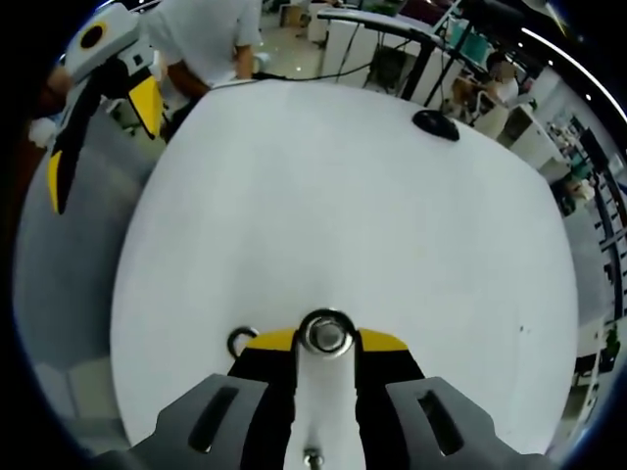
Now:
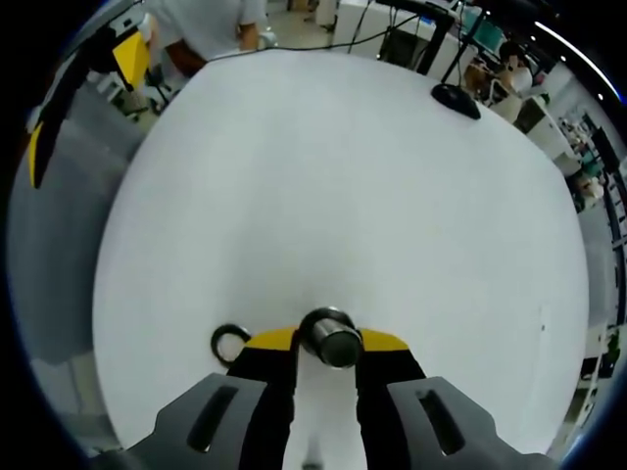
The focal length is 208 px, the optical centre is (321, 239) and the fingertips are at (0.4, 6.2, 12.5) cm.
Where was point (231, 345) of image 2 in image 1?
[243, 344]
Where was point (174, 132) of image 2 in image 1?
[181, 158]
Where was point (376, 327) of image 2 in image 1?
[375, 328]
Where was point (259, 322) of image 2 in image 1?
[267, 325]
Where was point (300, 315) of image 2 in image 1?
[301, 316]
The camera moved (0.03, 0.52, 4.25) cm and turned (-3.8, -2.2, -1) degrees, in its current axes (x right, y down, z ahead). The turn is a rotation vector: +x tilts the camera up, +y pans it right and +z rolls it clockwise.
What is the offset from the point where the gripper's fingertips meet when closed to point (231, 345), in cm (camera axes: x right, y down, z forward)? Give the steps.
Same point in image 1: (243, 344)
Lens distortion: noticeable, but triangulation still works here
With the camera's turn undone = (243, 344) rotated by (3.8, 2.2, 1) degrees = (253, 325)
Shift in x = 253 - 231 = 22 px
Pixels from centre = 253 - 321 = -68 px
Depth = (focal length * move right - pixels from centre * move ahead) / shift = (208 * 0.03 - (-68) * 4.25) / 22 = (6.24 - (-289)) / 22 = 295.24 / 22 = 13.4 cm
Right of the camera ≈ -6.9 cm
Down from the camera ≈ 8.2 cm
Offset = (right, down, depth) - fingertips = (-6.9, 8.2, 13.4) - (0.4, 6.2, 12.5) = (-7.3, 2.0, 0.9) cm
Between the fingers? no
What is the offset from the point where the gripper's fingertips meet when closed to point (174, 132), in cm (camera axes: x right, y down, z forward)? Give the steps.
Same point in image 1: (181, 158)
Lens distortion: too large to triangulate
Estimated depth ≈ 18.0 cm
Right of the camera ≈ -17.7 cm
Down from the camera ≈ -12.9 cm
Offset = (right, down, depth) - fingertips = (-17.7, -12.9, 18.0) - (0.4, 6.2, 12.5) = (-18.1, -19.1, 5.5) cm
Between the fingers? no
